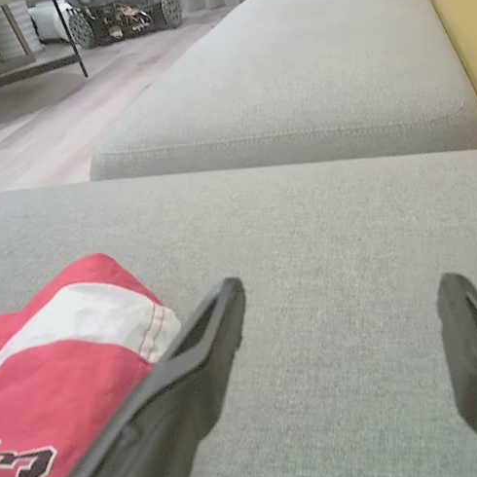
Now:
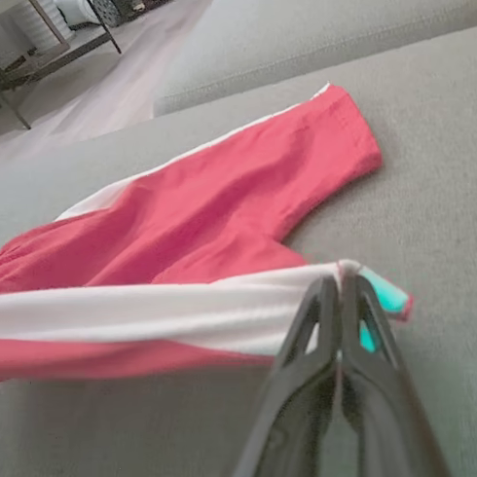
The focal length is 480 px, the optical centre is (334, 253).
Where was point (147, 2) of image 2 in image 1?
[126, 31]
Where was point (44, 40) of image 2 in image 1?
[9, 48]
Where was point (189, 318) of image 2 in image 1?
out of view
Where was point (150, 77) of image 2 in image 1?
[111, 108]
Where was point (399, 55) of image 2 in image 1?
[370, 175]
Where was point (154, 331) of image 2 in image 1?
out of view
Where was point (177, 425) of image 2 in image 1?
out of view
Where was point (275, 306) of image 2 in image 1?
out of view
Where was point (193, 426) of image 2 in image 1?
out of view
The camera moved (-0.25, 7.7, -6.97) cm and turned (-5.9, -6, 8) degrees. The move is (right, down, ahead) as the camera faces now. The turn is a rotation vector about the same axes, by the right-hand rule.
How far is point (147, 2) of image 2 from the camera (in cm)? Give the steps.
In image 1: (126, 31)
Lens distortion: small
Without the rotation = (126, 31) rotated by (5.9, 6, -8) degrees = (142, 8)
Parallax in y = 8 - 2 = 6 px, too small to triangulate
Estimated depth ≈ 305.0 cm
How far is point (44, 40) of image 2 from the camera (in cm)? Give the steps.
In image 1: (9, 48)
Lens distortion: too large to triangulate
Estimated depth ≈ 302.8 cm
